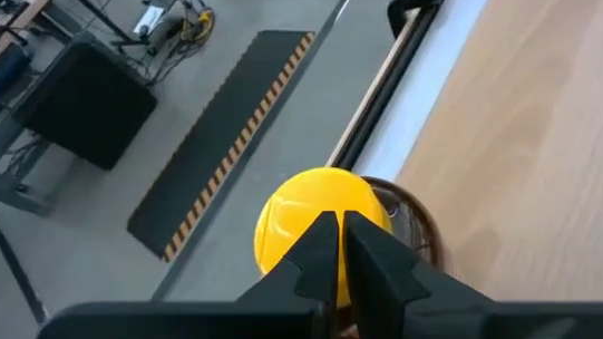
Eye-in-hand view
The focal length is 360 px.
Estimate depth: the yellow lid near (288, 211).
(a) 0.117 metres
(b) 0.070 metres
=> a
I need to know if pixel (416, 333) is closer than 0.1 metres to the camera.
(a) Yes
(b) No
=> a
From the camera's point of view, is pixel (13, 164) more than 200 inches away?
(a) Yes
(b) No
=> b
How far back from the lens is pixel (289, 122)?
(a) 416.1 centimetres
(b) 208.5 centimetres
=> b
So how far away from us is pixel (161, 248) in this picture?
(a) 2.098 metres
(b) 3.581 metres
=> a
